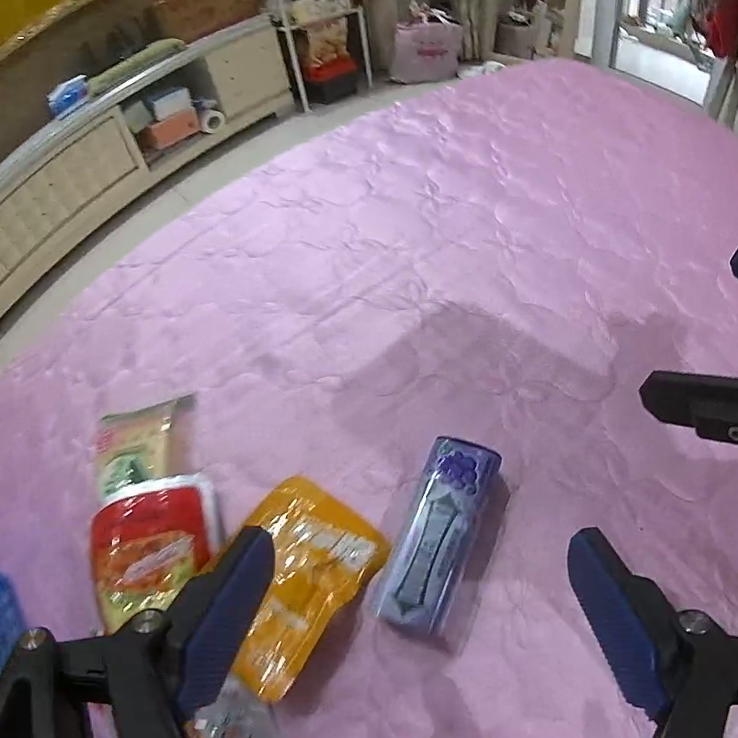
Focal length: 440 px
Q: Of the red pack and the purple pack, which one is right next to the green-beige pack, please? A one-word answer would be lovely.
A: Red
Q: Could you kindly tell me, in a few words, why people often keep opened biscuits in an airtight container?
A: To keep them crisp
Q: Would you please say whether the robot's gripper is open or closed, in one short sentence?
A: The gripper is open.
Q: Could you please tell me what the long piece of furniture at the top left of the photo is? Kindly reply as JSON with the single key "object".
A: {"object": "low cabinet"}
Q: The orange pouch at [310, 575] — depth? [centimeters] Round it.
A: 16 cm.
